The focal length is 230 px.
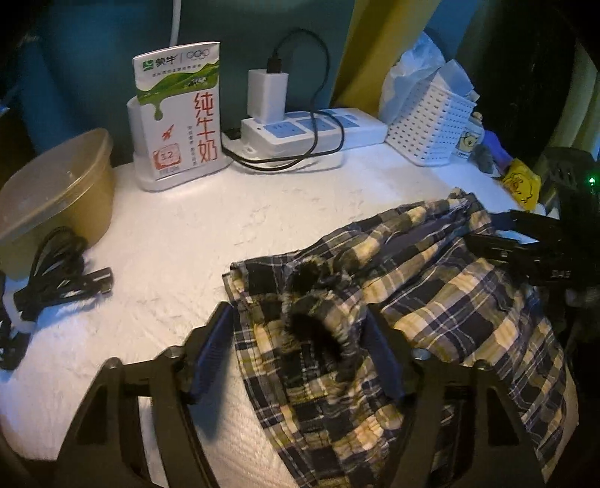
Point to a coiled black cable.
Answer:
[56, 270]

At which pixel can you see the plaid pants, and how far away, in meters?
(431, 300), 0.114 meters

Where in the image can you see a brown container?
[56, 187]

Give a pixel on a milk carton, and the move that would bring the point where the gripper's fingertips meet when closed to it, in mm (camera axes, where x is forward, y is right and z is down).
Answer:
(180, 112), offset (3, -88, -135)

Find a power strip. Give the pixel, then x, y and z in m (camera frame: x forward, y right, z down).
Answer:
[311,131], at (0.215, 0.013, -0.119)

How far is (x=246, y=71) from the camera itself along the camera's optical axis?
0.177 meters

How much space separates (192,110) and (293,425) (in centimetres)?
20.8

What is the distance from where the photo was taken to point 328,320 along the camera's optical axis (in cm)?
9.2

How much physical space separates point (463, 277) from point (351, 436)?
0.385 ft

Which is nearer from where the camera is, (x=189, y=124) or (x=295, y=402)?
(x=295, y=402)

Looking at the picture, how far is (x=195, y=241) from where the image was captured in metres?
0.146

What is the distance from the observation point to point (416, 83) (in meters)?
0.196

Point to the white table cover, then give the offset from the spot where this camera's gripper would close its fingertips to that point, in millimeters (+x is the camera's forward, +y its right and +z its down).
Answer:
(187, 244), offset (13, -75, -37)

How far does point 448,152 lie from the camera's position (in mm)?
265

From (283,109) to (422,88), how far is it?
16.8cm

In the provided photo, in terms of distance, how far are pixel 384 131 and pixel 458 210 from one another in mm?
171

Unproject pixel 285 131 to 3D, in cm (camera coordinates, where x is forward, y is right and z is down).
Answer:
(20.8, -1.2, -11.4)

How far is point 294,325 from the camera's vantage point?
9.9cm

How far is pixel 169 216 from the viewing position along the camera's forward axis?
15.5 centimetres

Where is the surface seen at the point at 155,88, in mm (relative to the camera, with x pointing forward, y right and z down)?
(108, -99, -110)

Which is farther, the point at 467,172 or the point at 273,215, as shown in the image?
the point at 467,172

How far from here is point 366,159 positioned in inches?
9.58
